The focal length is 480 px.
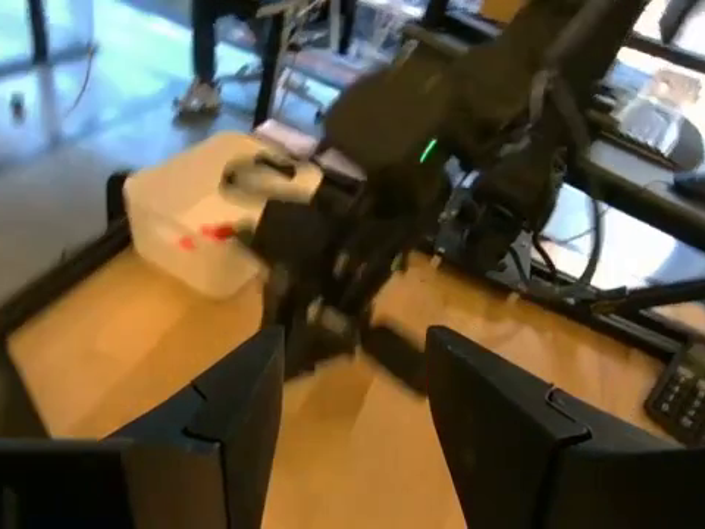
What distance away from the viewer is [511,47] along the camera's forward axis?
33.4 centimetres

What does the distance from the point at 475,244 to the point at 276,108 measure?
1993 mm

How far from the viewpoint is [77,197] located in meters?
1.793

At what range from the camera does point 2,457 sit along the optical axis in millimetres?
33

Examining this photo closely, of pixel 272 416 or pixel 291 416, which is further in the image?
pixel 291 416

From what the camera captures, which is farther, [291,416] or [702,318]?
[702,318]

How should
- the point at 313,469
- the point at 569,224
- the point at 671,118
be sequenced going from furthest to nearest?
1. the point at 671,118
2. the point at 569,224
3. the point at 313,469

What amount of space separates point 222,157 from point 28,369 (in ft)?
1.040

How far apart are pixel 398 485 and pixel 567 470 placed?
363 mm

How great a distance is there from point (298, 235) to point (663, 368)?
0.542 metres

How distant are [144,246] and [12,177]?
5.796 feet

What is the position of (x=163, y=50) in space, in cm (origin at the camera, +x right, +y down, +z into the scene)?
(-125.9, -142.2, 306.3)

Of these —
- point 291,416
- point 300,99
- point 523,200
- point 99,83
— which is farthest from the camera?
point 300,99

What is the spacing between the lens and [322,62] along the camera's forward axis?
2924 millimetres

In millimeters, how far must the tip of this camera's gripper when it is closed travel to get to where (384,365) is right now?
186

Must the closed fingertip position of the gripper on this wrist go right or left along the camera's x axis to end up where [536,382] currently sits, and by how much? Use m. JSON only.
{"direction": "right", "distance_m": 0.028}

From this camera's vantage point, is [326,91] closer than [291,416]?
No

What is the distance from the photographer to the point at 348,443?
1.312 feet

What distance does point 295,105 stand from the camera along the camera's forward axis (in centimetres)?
288.0

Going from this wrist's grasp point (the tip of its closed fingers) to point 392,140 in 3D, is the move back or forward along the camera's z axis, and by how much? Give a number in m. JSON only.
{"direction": "forward", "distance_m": 0.149}

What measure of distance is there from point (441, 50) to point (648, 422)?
747 mm

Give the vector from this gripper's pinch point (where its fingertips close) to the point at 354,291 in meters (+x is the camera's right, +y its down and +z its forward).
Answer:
(0.000, -0.003, 0.201)

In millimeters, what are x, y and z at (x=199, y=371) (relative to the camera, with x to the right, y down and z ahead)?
(-135, 93, 406)

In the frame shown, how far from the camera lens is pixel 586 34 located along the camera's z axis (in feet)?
1.116

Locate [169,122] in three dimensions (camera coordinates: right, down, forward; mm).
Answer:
(-962, -743, 2421)

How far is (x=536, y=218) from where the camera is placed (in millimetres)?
564

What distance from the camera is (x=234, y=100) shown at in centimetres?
281.0
